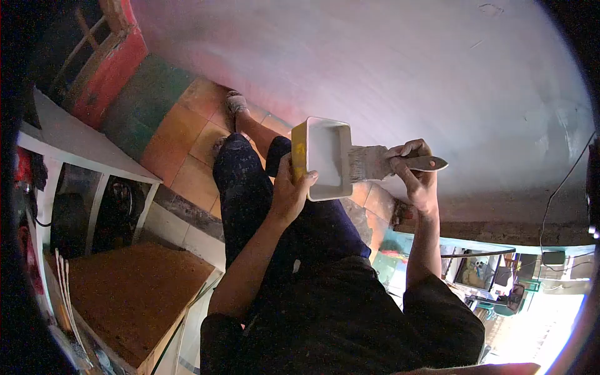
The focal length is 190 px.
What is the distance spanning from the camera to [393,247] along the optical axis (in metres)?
1.156

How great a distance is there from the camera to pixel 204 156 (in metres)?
0.827

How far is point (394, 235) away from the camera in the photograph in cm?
116.9

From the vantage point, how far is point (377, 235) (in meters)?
1.126

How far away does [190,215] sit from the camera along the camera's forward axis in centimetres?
80.9

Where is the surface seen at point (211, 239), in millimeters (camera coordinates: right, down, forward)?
(-478, 257, 848)

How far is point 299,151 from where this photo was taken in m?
0.362

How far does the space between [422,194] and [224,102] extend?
3.144 feet

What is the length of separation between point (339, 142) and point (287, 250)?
10.58 inches

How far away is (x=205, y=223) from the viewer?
83.9cm

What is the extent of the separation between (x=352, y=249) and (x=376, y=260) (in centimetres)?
84.7

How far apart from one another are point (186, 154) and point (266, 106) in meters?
0.474

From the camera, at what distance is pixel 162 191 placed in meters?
0.762

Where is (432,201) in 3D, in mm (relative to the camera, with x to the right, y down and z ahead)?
(222, 23, 292)

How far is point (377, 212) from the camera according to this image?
3.768 ft

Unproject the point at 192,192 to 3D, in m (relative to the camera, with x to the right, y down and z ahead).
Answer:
(-0.556, 0.022, 0.814)
